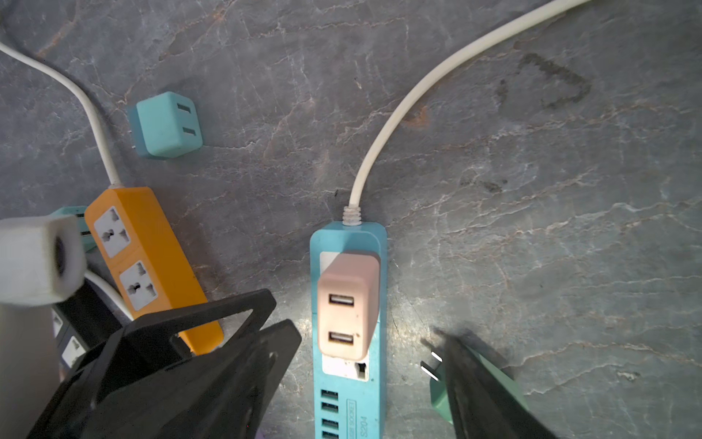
Input: Relative to the claw's center line in the wrist camera, how far up or down is the blue power strip at (349, 401), in metres?
Output: 0.101 down
Input: How far must you still advance to be level with the blue power strip at (349, 401), in metres?
Output: 0.037
